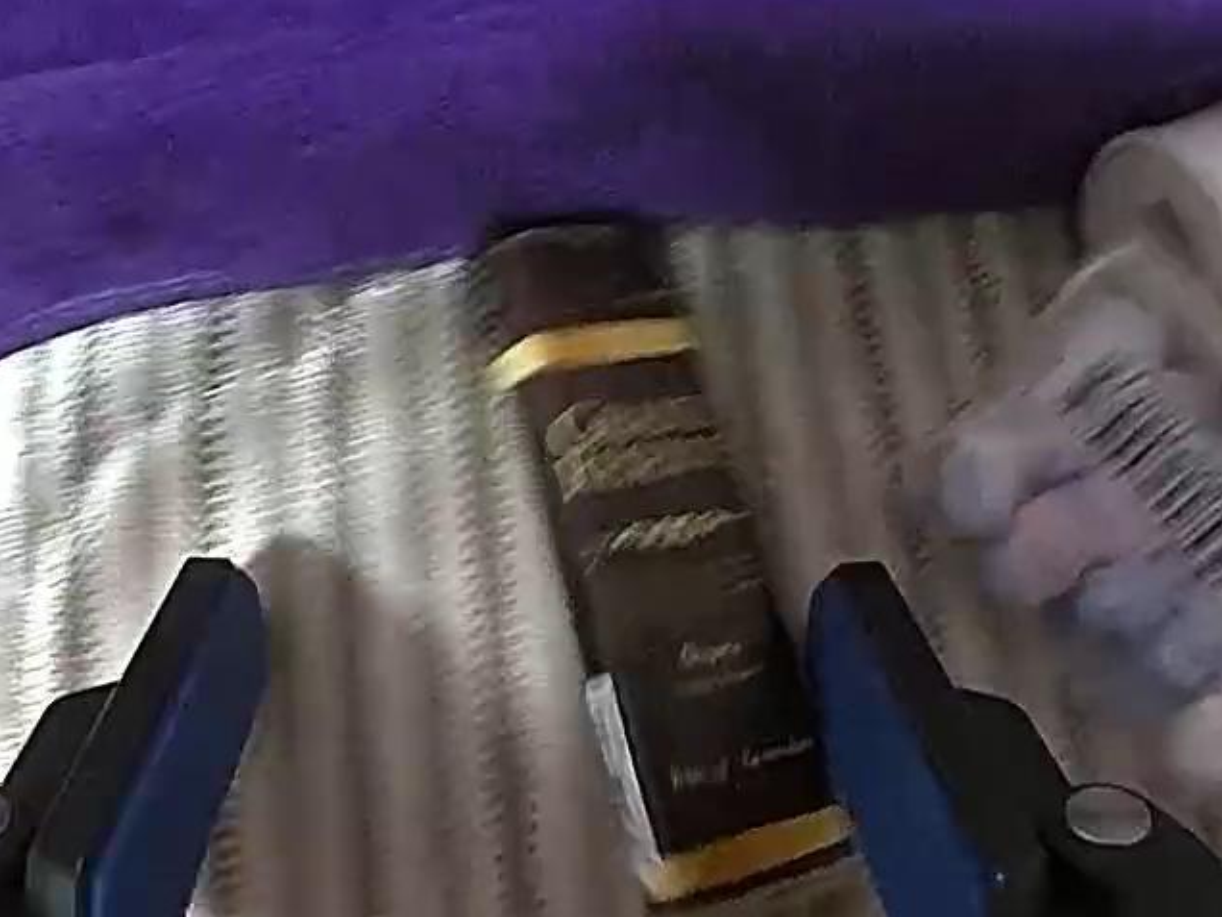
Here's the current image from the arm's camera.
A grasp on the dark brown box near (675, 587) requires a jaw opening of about 21 mm.
